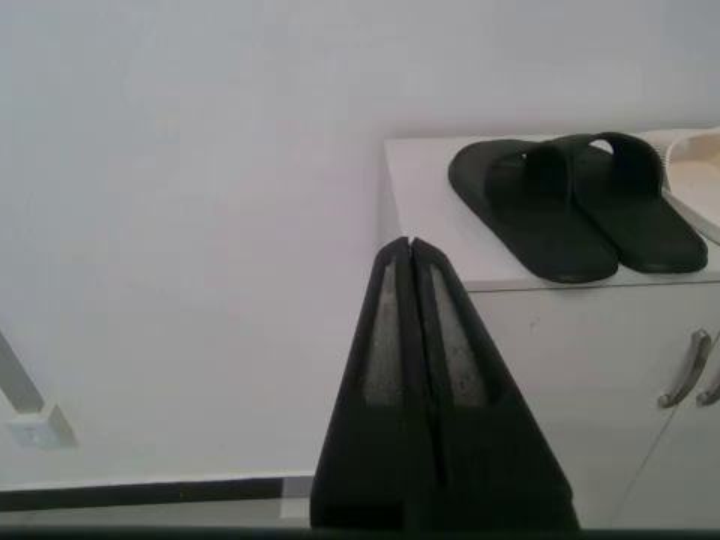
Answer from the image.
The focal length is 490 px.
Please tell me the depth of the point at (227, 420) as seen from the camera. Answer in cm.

71.3

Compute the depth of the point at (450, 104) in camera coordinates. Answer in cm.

47.8

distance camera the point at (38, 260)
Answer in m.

0.540

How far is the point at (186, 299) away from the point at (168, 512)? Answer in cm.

44.1

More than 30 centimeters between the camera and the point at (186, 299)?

yes

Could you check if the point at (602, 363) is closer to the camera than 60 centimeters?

yes

